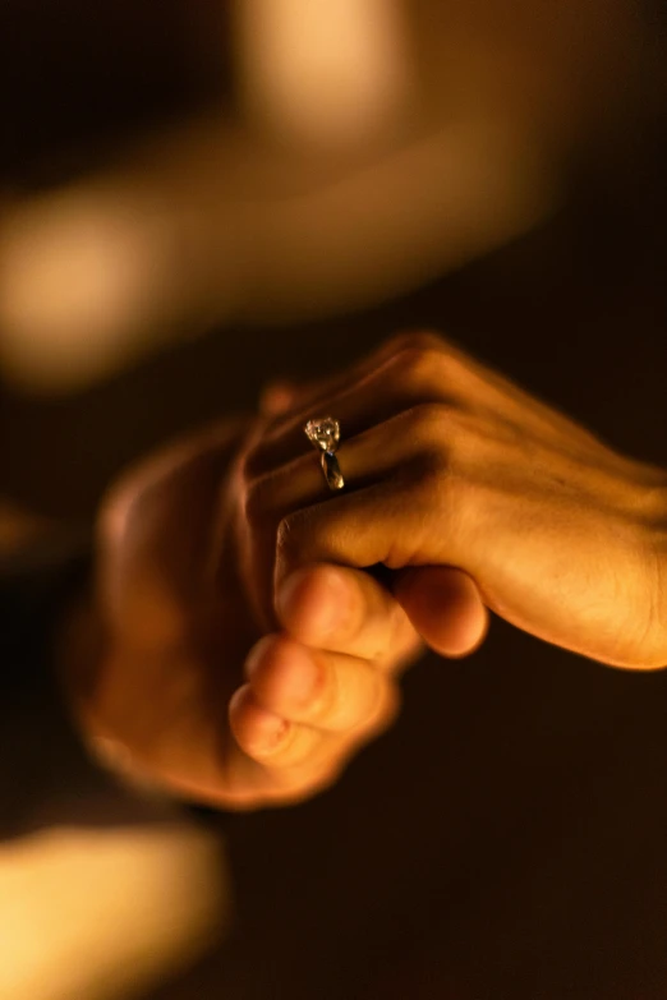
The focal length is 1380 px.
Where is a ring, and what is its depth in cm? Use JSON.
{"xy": [327, 448], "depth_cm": 32.9}
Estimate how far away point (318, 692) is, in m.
0.329
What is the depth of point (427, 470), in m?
0.319
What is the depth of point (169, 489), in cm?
40.8
